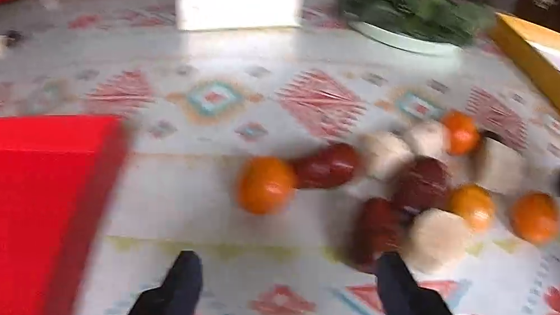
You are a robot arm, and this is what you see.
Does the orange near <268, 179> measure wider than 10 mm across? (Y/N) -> Y.
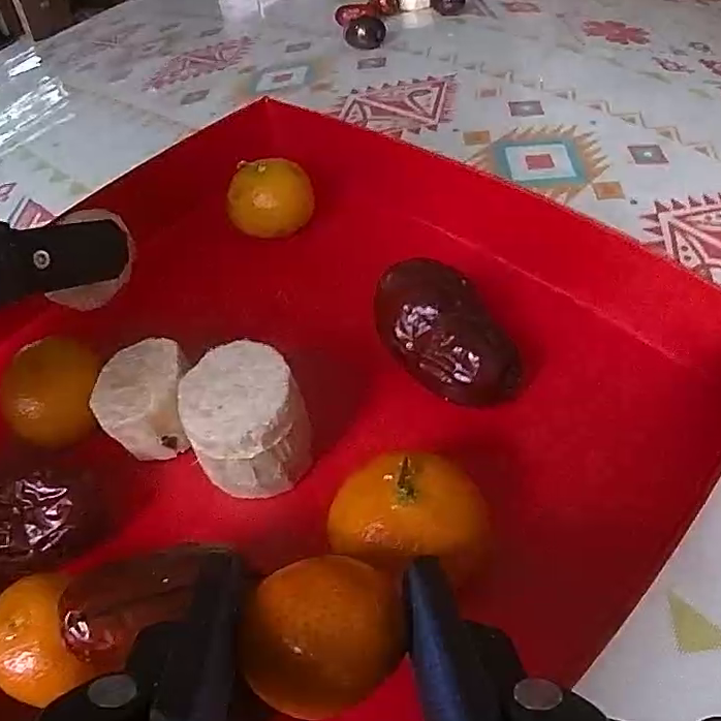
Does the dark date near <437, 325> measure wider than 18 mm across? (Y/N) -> Y.
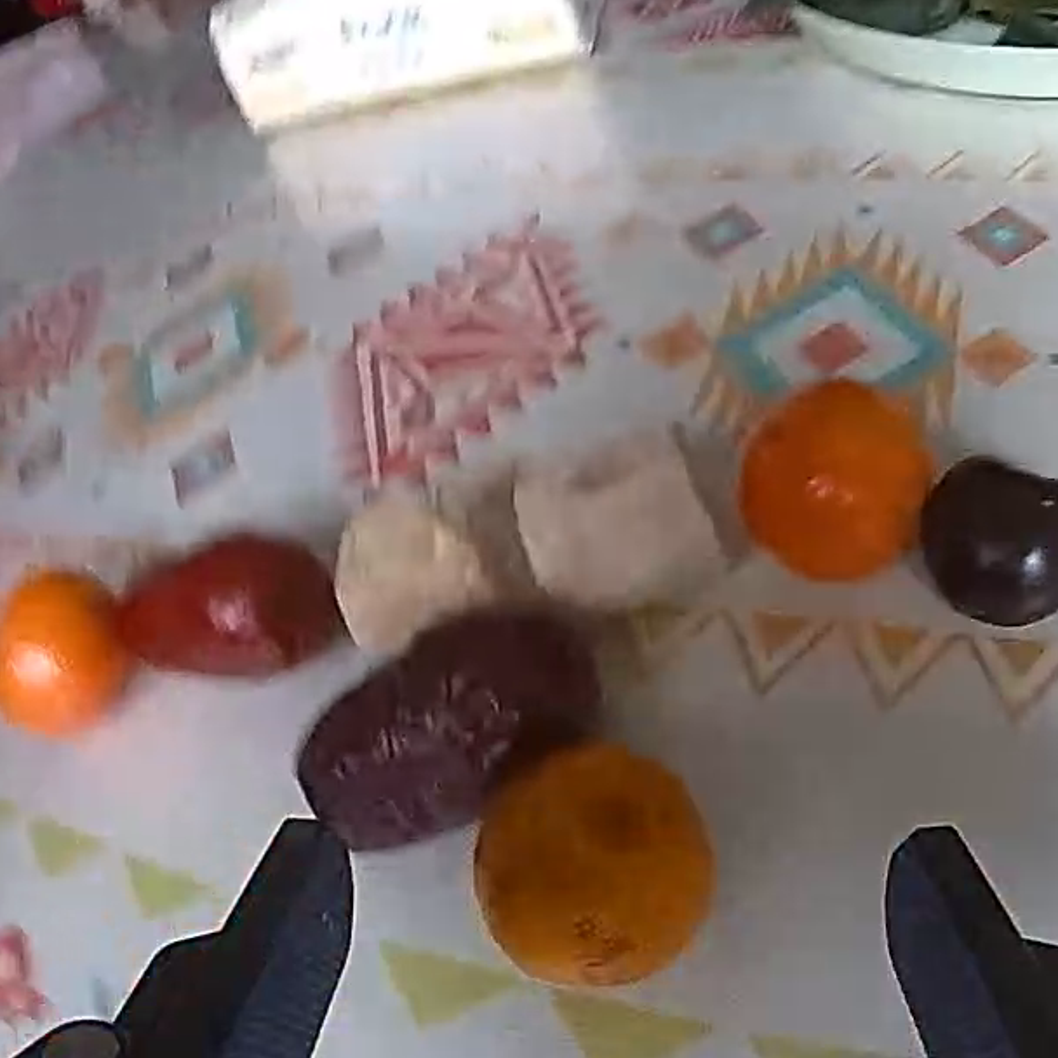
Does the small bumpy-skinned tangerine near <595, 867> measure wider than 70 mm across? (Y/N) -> N.
